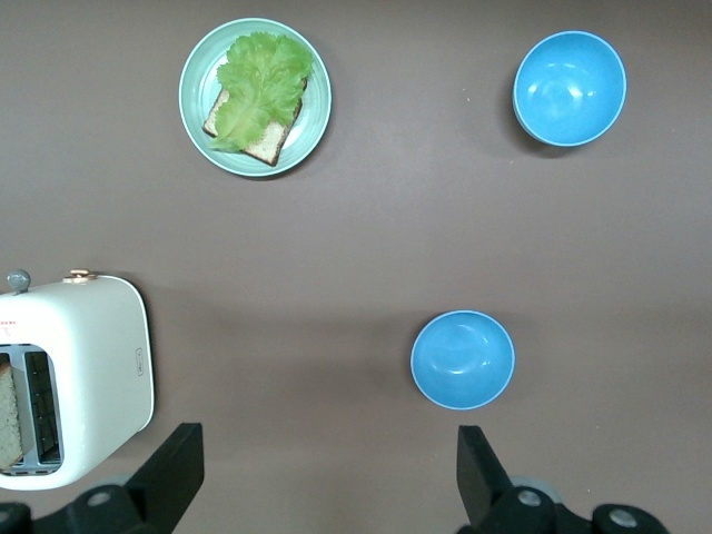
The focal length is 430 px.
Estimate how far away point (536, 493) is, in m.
0.104
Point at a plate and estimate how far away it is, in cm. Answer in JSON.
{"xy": [198, 89], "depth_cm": 57.7}
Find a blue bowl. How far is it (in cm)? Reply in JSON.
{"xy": [570, 82], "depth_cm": 56.0}
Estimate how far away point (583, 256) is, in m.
0.590
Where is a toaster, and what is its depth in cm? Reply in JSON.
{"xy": [75, 347], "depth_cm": 46.8}
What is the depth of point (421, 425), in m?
0.627
